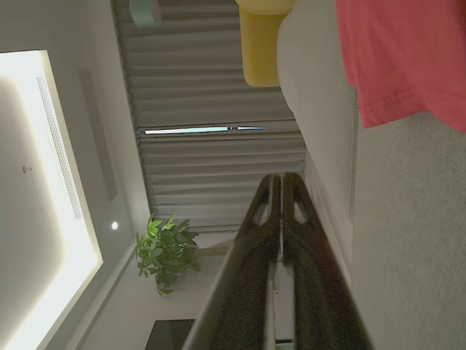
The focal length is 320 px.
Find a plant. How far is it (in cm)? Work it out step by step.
Location: (166, 245)
Edges: (139, 271), (191, 231)
Size in pixels = sqrt((191 - 139)**2 + (271 - 231)**2) = 66 px
Actual size ~ 67.0 cm
Depth = focal length * actual size / size in pixels = 320 * 67.0 / 66 = 324.8 cm
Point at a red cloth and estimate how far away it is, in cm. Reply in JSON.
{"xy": [418, 72], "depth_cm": 16.9}
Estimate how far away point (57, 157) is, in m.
2.988
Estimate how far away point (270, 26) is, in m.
2.593
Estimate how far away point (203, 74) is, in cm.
363.7
